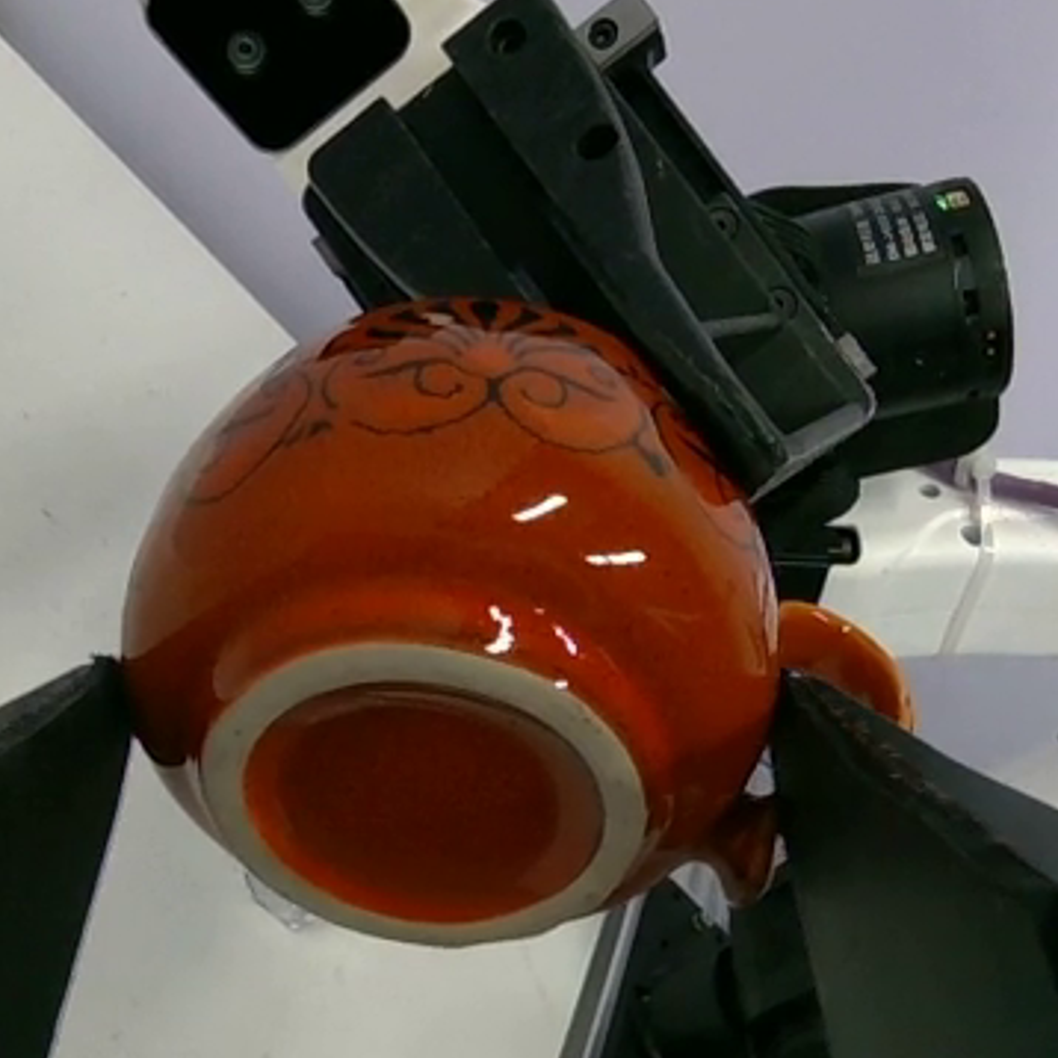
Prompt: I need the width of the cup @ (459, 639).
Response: 7.2 cm

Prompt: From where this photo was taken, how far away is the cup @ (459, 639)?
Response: 11.4 cm

